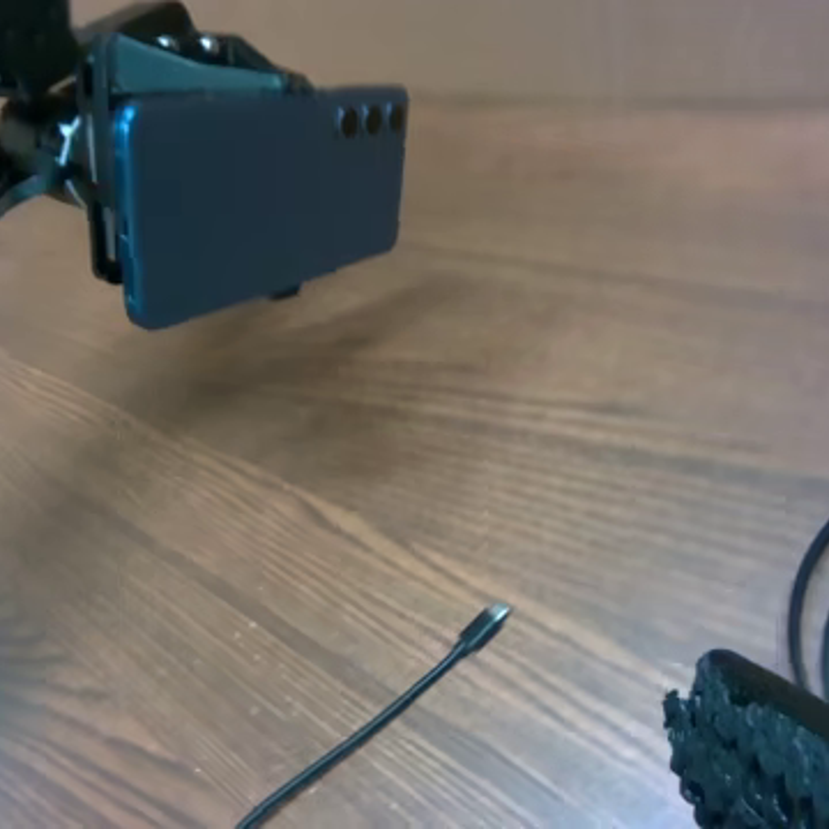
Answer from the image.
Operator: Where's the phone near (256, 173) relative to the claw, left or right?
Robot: Left
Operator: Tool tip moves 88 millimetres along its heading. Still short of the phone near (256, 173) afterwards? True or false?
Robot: True
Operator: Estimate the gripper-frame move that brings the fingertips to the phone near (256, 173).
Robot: Left 28 millimetres; up 36 millimetres; forward 215 millimetres
